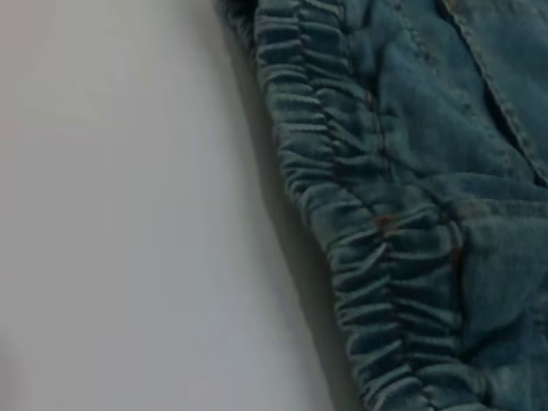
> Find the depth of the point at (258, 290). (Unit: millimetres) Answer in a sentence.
From the viewpoint of this photo, the point at (258, 290) is 328 mm away.
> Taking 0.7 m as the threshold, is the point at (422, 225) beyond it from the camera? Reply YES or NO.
NO
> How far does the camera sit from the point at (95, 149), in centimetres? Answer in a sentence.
The point at (95, 149) has a depth from the camera of 32.1 cm.
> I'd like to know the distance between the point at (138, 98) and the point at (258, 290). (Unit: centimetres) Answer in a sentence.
The real-world distance between the point at (138, 98) and the point at (258, 290) is approximately 9.8 cm.
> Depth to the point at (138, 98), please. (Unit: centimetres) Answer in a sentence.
The point at (138, 98) has a depth from the camera of 34.6 cm.
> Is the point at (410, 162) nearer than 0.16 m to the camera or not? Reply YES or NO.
NO
